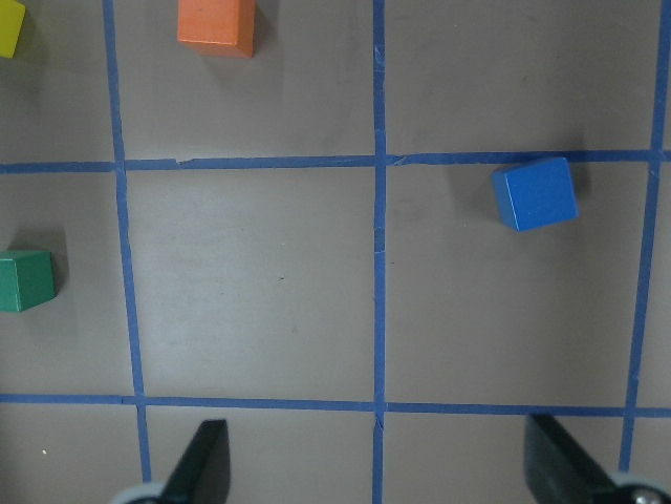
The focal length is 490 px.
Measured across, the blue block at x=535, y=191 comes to 60 mm.
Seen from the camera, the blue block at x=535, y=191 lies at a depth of 387 mm.
